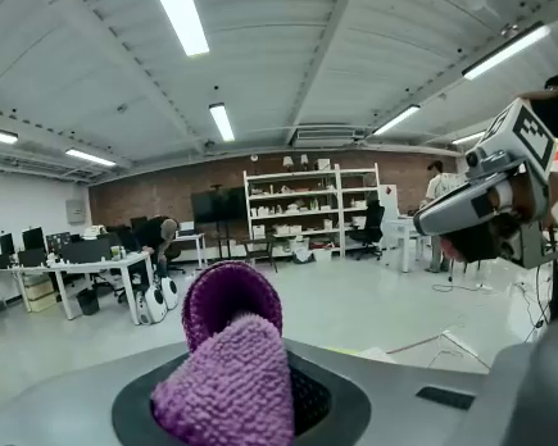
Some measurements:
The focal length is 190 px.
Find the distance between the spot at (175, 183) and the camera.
3877 mm.
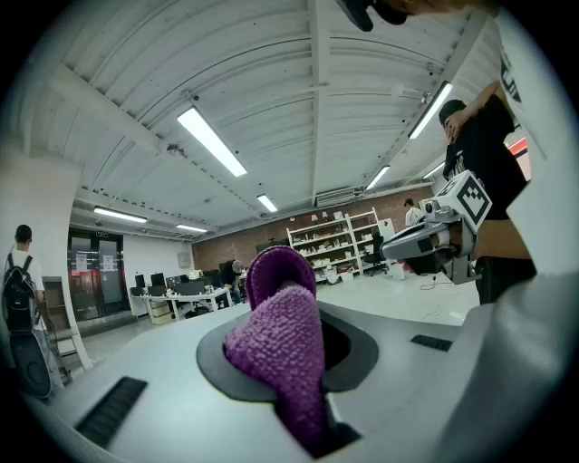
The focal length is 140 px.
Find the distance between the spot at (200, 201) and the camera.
2732 mm.
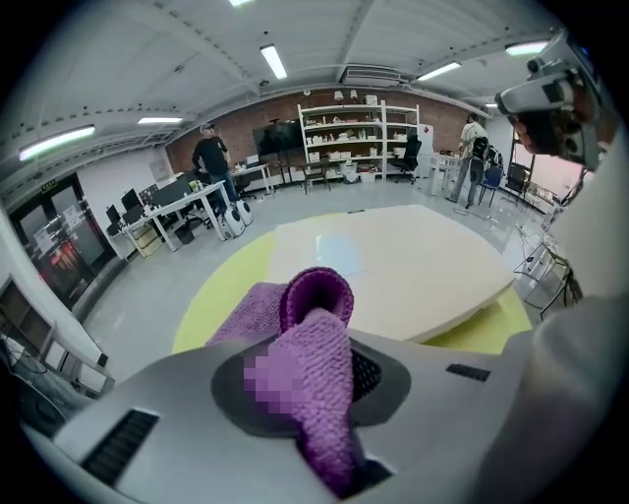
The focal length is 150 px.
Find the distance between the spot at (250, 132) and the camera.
2963 mm.
